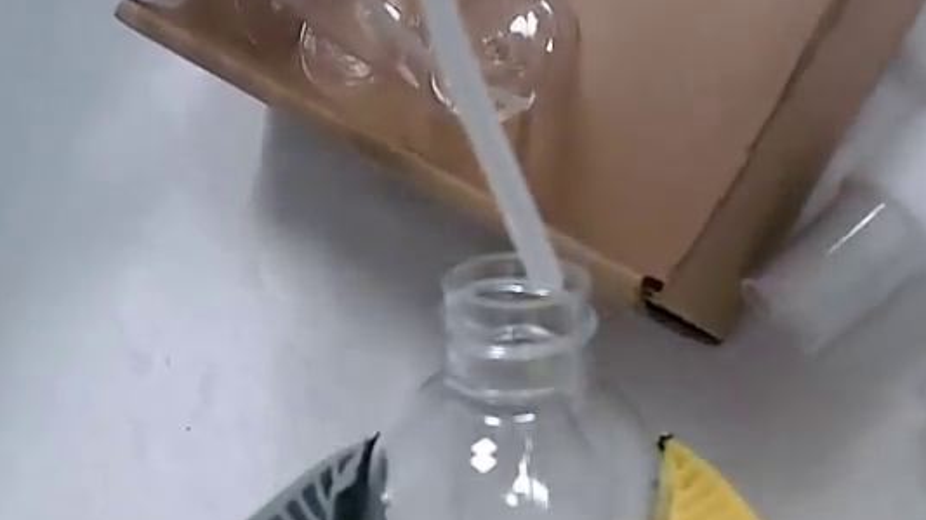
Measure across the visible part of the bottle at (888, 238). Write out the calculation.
Actual size ≈ 2.1 cm
Opposite edges: (841, 184), (920, 274)
Size in the image = √((920 - 841)² + (274 - 184)²) = 120 px
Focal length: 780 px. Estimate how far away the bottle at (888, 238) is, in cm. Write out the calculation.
Depth = focal length × actual size / size in the image = 780 × 2.1 / 120 = 13.7 cm
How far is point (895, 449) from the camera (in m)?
0.14
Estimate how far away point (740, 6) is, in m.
0.17
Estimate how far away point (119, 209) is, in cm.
28.0
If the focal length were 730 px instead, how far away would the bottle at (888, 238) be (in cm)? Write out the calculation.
Depth = focal length × actual size / size in the image = 730 × 2.1 / 120 = 12.8 cm
